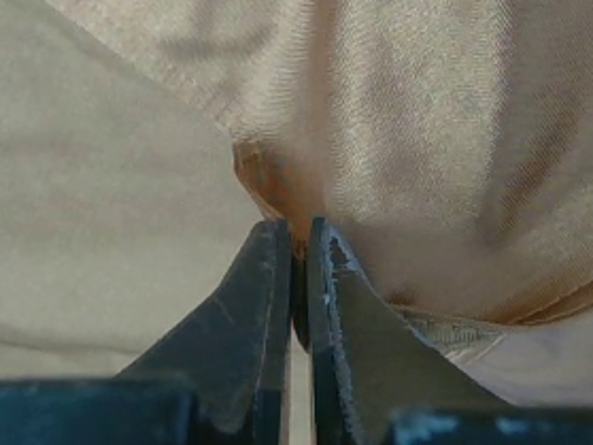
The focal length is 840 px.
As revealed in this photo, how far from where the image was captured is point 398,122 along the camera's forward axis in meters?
0.173

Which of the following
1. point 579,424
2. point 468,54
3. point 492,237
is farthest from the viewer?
point 492,237

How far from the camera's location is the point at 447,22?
0.532ft

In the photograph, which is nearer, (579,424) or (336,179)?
(579,424)

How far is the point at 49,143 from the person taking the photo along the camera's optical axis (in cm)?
20.9

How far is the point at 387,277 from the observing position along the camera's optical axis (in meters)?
0.193

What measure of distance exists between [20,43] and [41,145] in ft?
0.089

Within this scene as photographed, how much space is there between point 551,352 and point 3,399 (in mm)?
203

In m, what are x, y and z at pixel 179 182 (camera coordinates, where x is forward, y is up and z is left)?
(0.206, 0.010, 0.029)

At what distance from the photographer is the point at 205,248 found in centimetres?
21.4

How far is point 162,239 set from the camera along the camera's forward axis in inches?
8.53

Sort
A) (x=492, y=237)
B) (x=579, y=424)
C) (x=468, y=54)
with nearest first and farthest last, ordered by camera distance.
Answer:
(x=579, y=424) < (x=468, y=54) < (x=492, y=237)

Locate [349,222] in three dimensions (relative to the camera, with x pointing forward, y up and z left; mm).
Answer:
(186, 0, -12)

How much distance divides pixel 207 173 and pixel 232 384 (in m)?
0.127

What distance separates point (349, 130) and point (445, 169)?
0.022 metres

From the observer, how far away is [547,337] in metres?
0.218

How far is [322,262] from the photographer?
0.398 ft

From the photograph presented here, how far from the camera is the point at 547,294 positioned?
0.190 metres

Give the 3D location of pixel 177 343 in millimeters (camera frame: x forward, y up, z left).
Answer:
(92, -13, 13)

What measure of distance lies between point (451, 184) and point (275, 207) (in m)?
0.040

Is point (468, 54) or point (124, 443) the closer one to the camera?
point (124, 443)

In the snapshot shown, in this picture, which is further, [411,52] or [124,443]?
[411,52]

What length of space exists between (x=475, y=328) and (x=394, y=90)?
0.062 m
